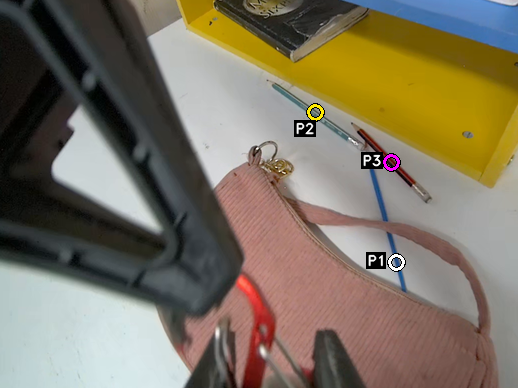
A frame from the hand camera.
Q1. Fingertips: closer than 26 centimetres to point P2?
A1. No

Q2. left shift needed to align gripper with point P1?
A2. No

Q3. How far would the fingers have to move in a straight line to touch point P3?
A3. Distance from the claw tips to point P3 is estimated at 28.4 centimetres.

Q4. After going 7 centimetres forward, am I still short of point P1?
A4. Yes

